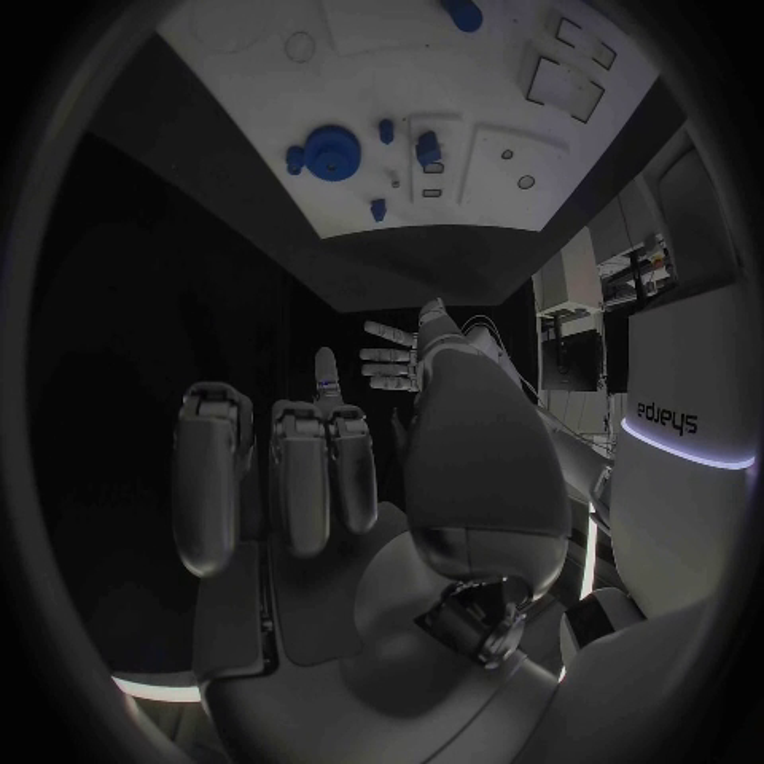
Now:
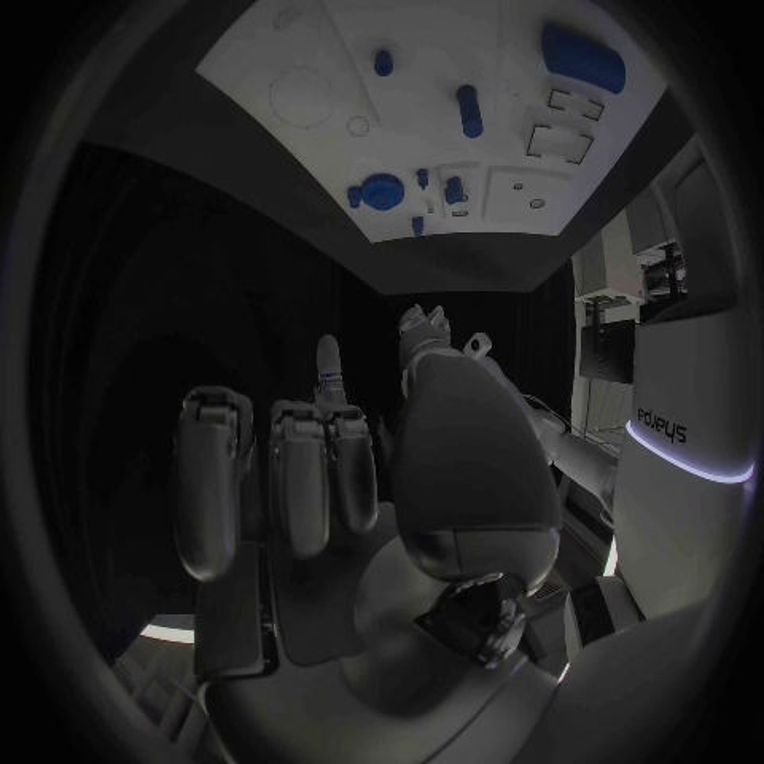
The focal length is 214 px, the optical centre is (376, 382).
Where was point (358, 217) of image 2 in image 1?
[302, 195]
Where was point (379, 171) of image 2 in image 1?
[328, 121]
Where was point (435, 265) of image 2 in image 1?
[396, 270]
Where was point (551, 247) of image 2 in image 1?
[530, 245]
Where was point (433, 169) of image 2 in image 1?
[401, 121]
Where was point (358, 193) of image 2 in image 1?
[300, 155]
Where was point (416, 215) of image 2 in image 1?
[376, 196]
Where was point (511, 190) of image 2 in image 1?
[498, 159]
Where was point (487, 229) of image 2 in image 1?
[462, 220]
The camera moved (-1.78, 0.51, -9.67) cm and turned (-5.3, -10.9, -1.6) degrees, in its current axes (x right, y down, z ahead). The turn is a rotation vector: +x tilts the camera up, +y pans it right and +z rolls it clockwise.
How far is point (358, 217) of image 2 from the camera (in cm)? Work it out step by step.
Same point in image 1: (302, 195)
Lens distortion: too large to triangulate
Estimated depth ≈ 33.0 cm
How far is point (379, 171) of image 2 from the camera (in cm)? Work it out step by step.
Same point in image 1: (328, 121)
Lens distortion: too large to triangulate
Estimated depth ≈ 22.7 cm
